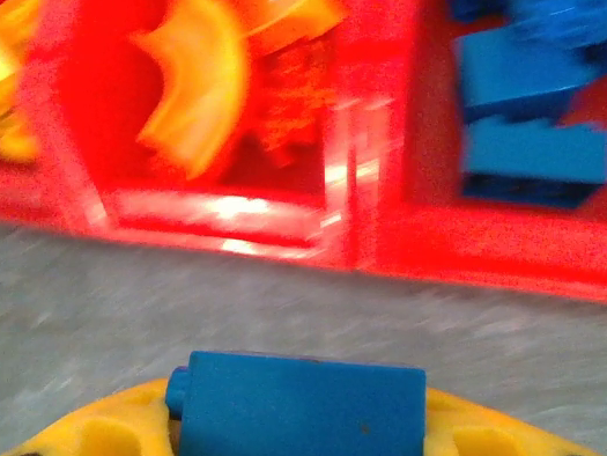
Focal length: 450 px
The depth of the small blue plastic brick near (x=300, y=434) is 0.068 m.
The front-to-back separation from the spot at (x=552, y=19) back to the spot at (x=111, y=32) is 0.027 m.
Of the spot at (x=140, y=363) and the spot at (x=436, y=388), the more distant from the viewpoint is the spot at (x=140, y=363).
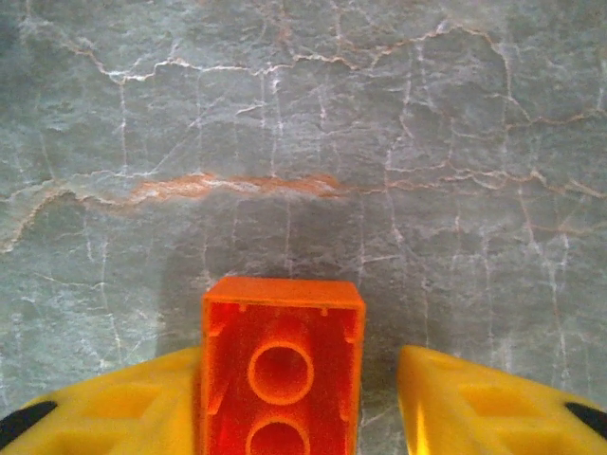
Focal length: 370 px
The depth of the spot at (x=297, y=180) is 0.094 m.
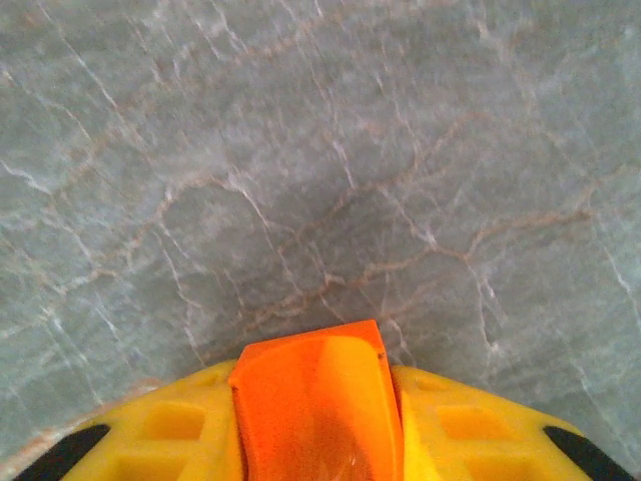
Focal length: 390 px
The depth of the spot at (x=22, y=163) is 0.096 m.
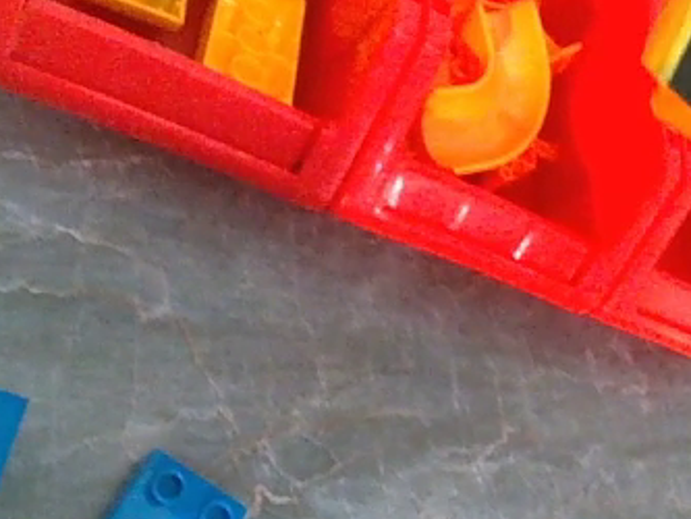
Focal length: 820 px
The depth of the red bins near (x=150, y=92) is 0.249 m.
